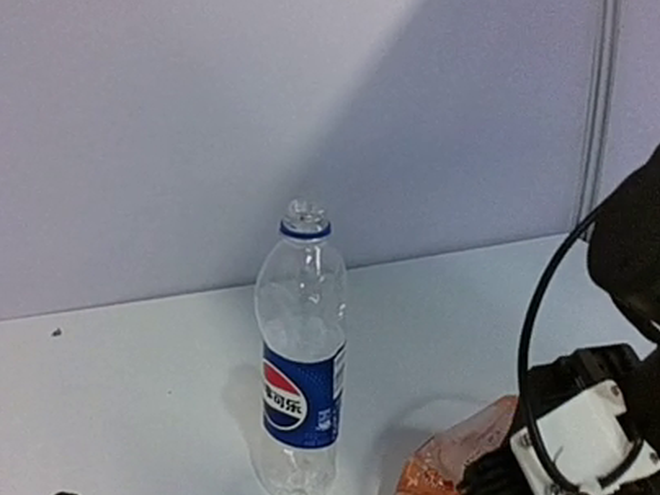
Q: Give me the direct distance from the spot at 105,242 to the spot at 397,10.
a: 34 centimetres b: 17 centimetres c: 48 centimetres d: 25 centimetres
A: c
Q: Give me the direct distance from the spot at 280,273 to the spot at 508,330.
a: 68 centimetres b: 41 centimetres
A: b
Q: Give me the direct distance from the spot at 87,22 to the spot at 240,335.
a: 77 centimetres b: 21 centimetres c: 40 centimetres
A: c
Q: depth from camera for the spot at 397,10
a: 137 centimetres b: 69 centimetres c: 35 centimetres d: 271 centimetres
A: b
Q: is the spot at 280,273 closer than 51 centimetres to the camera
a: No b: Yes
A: b
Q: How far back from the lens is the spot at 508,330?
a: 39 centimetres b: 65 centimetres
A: b
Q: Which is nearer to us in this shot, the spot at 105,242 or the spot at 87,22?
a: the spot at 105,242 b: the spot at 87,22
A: b
